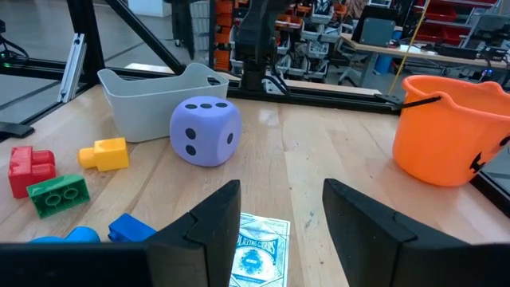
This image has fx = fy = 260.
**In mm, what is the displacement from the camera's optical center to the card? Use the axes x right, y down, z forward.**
4, 104, 238

